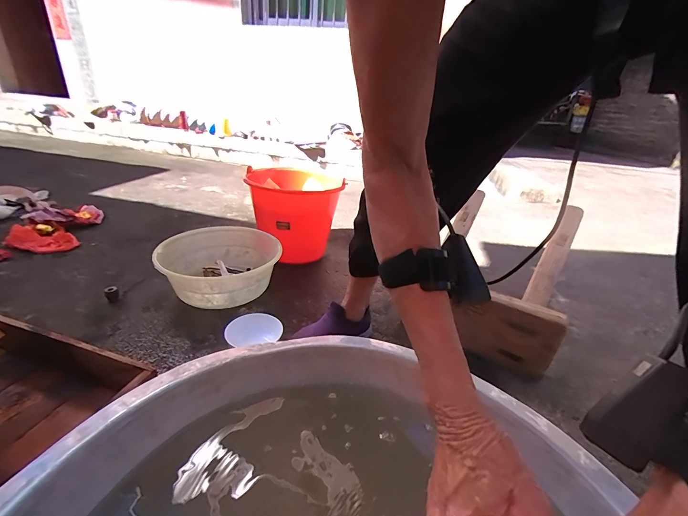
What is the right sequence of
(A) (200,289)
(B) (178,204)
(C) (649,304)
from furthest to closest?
1. (B) (178,204)
2. (C) (649,304)
3. (A) (200,289)

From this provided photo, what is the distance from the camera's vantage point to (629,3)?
11.50 inches

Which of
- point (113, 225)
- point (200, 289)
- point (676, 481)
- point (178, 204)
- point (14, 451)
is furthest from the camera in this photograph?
point (178, 204)

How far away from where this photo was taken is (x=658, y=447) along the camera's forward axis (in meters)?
0.191

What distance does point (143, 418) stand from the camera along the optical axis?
35.3 cm

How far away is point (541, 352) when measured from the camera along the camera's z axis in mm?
649

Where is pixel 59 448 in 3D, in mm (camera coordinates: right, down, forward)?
(-272, 182, 303)

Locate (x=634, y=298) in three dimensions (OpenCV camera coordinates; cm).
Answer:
(90.1, 12.5, 98.2)

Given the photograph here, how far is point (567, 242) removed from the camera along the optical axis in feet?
2.493

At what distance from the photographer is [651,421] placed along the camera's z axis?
0.193 metres

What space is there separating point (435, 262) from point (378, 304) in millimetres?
644

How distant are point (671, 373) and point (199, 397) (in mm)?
445

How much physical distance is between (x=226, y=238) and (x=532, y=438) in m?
0.922

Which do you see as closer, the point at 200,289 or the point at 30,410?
the point at 30,410

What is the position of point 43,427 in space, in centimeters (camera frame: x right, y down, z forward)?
(-48.0, 27.0, 50.5)

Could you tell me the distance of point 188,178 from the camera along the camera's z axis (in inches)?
82.54

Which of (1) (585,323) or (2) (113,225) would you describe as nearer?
(1) (585,323)

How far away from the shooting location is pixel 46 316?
0.749m

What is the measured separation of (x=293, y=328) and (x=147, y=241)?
30.60 inches

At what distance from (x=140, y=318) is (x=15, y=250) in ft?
2.175

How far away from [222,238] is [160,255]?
0.186 m

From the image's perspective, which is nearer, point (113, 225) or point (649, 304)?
point (649, 304)

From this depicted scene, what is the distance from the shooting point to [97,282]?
90.5cm
